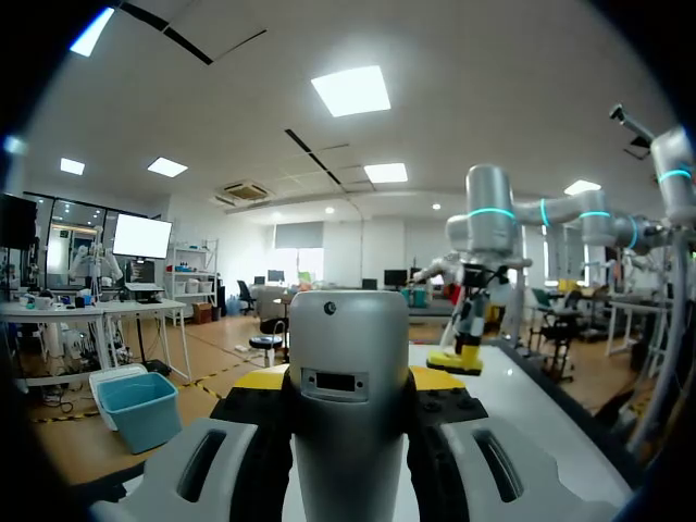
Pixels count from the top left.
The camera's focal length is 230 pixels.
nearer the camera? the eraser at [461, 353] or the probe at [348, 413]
the probe
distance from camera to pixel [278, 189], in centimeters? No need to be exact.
about 402 cm
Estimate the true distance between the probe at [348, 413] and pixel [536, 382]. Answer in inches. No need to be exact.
about 23 in
